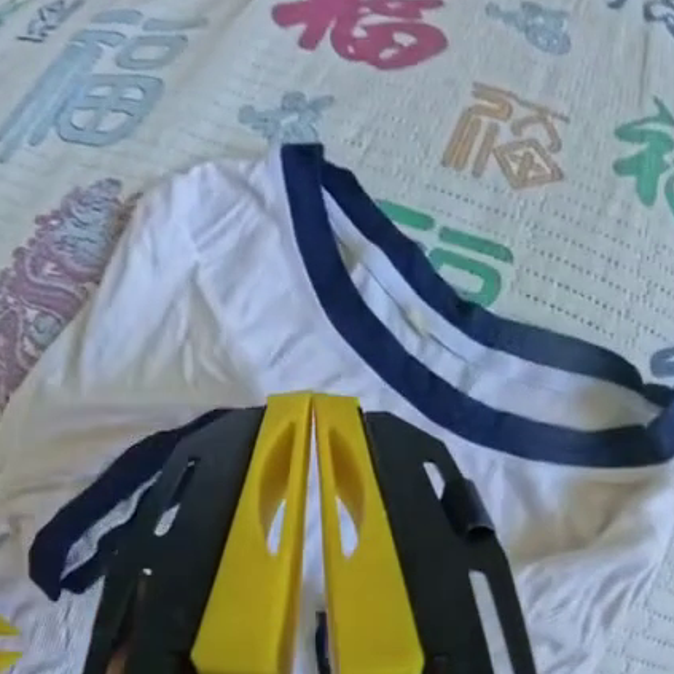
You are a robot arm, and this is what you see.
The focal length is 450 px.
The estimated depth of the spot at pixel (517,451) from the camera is 16.4 centimeters.
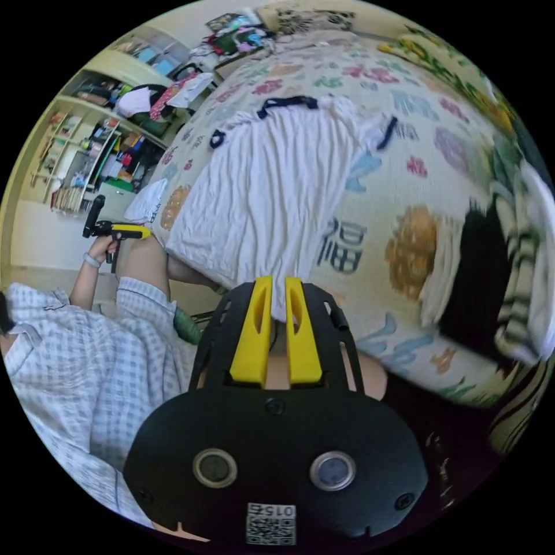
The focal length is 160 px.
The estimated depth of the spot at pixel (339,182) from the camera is 21.1 centimeters.
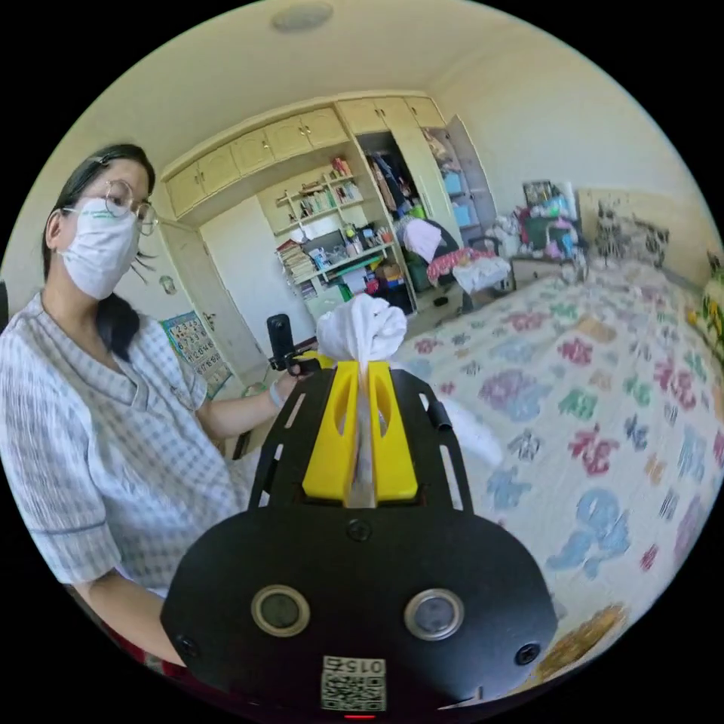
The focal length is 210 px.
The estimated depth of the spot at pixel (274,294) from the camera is 208.0 centimeters.
